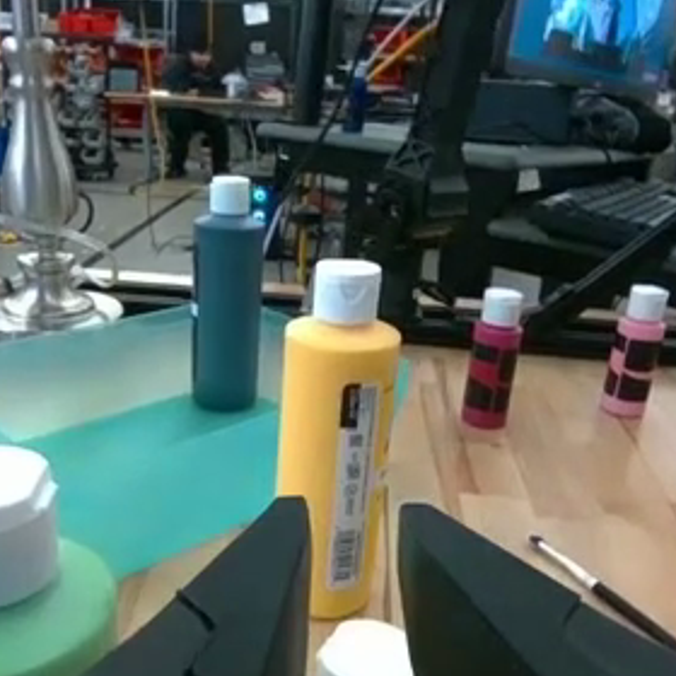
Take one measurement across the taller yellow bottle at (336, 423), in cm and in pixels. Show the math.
Physical span ≈ 16.5 cm
Edge pixels: (323, 617), (348, 260)
Span in pixels = √((348 − 323)² + (617 − 260)²) = 358 px
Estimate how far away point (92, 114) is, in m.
4.594
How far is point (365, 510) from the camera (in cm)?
34.9
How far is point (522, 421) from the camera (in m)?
0.592
